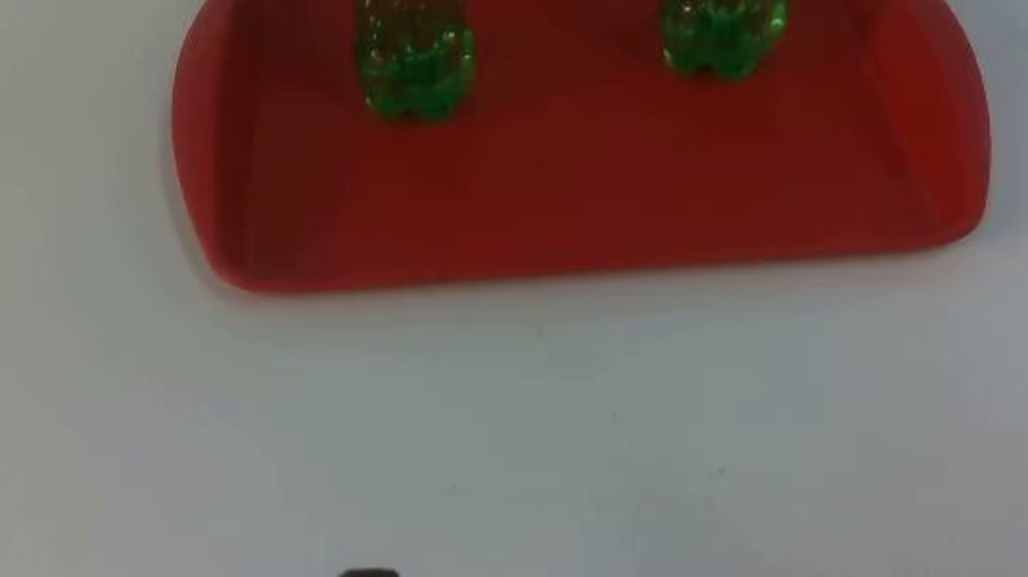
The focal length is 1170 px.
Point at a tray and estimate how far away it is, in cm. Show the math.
Location: (585, 160)
Opposite edges: (172, 130), (978, 75)
Span in pixels = √((978 − 172)² + (130 − 75)²) = 808 px
Real span ≈ 37.8 cm
Depth = focal length × real span ÷ span in pixels = 1170 × 37.8 ÷ 808 = 54.7 cm
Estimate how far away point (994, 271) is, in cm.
51.4
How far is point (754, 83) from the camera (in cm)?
59.5
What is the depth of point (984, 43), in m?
0.613
